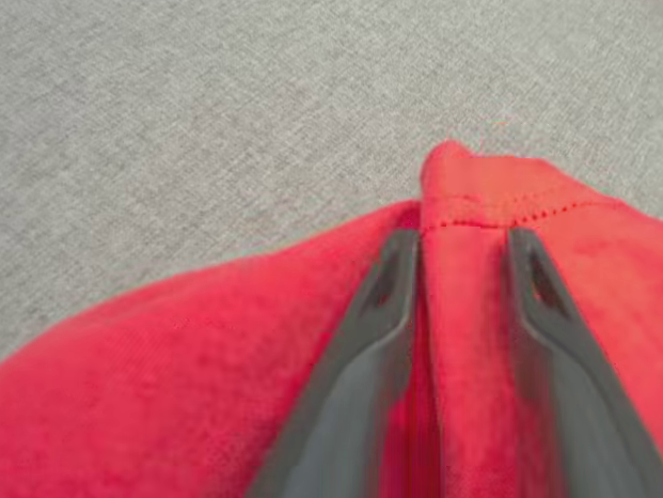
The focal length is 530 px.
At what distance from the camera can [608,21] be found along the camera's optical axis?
0.696 ft

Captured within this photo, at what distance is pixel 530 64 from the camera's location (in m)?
0.195

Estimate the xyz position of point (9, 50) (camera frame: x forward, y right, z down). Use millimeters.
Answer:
(185, -102, -64)

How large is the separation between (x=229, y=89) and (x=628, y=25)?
179mm

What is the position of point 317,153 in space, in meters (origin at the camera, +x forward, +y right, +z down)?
(0.169, -0.004, -0.030)

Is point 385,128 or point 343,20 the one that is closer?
point 385,128

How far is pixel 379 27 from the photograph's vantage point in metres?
0.197

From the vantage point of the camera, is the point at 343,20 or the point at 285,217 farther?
the point at 343,20

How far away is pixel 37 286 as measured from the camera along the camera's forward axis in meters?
0.147

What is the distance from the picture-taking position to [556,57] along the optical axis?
0.652 ft

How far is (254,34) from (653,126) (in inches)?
6.24

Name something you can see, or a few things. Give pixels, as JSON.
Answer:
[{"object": "garment", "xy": [616, 277]}]

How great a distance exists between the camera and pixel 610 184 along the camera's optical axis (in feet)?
0.571

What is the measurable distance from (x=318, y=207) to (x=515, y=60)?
10.4 cm

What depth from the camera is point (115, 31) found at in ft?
0.622

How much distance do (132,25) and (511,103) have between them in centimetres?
13.6

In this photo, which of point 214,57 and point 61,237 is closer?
point 61,237

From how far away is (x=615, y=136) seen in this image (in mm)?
183
